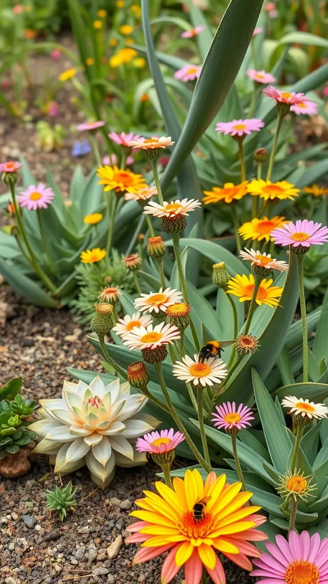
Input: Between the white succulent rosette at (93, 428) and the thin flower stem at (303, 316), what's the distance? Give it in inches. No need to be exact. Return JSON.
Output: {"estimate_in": 8}
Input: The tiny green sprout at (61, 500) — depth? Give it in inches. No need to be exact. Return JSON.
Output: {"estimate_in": 32}
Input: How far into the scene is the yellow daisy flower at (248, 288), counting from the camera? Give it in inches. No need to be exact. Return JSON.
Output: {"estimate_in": 32}
